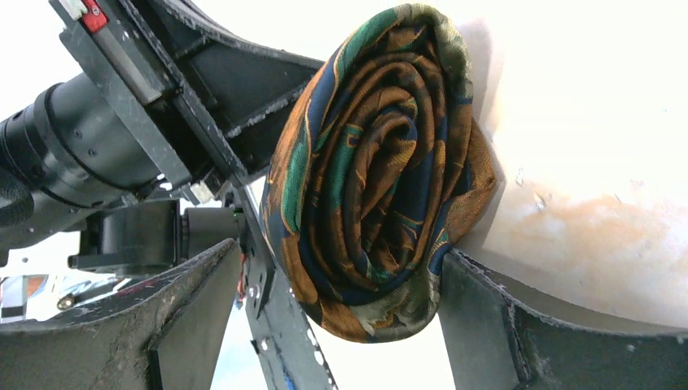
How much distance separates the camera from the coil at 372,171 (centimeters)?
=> About 12cm.
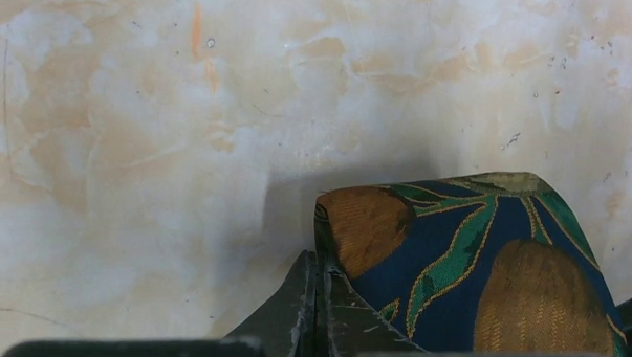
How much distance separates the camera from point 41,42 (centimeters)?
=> About 12cm.
